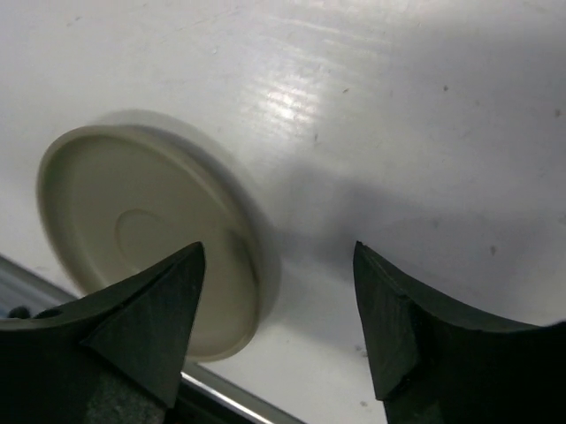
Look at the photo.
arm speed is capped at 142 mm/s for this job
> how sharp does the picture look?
it's fairly soft and blurry, with grainy low-res detail.
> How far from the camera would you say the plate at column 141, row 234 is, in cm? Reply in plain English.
Its depth is about 19.1 centimetres.
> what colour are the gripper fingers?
black
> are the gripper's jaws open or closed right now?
open
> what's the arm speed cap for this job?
142 mm/s
